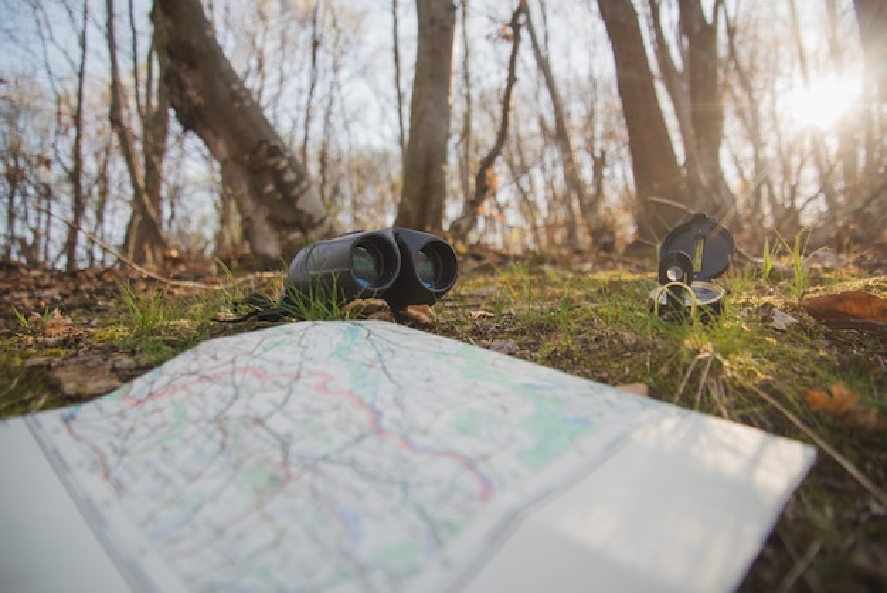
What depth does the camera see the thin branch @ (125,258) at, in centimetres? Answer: 70.1 cm.
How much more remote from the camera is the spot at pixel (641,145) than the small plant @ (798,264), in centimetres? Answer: 57.1 cm.
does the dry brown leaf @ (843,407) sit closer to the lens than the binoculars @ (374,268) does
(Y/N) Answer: Y.
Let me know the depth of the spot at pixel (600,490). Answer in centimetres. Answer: 25.3 cm.
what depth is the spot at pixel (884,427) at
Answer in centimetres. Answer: 28.3 cm.
